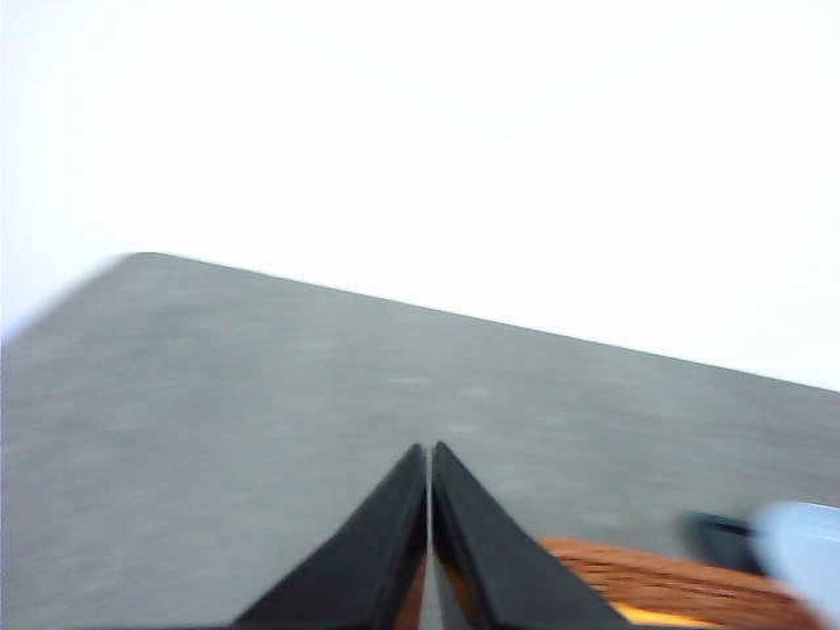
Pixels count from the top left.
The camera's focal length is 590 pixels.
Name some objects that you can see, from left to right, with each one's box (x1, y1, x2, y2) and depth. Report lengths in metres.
1. brown wicker basket: [539, 537, 820, 630]; 0.378 m
2. black plastic object: [686, 513, 765, 575]; 0.508 m

